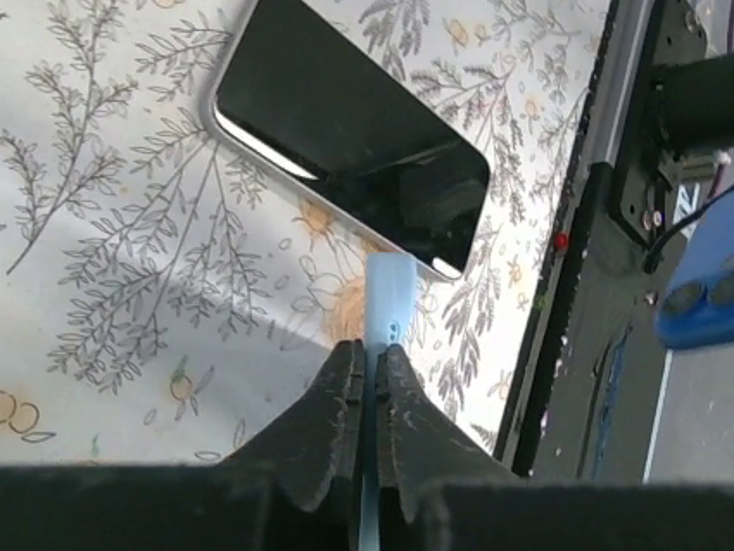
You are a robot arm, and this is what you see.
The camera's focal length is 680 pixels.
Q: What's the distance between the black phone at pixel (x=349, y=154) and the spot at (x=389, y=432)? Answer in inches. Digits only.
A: 8.0
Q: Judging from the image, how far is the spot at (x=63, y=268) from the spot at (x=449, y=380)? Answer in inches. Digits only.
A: 7.4
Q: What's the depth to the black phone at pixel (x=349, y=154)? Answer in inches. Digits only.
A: 11.2
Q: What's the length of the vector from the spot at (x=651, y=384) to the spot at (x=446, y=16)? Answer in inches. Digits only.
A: 11.1
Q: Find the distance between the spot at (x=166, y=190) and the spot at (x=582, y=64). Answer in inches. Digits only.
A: 11.6
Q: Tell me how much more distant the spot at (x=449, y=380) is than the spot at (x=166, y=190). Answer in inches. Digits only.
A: 3.6
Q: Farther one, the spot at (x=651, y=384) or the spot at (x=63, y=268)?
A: spot at (x=651, y=384)
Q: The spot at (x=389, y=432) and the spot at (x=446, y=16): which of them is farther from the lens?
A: spot at (x=446, y=16)
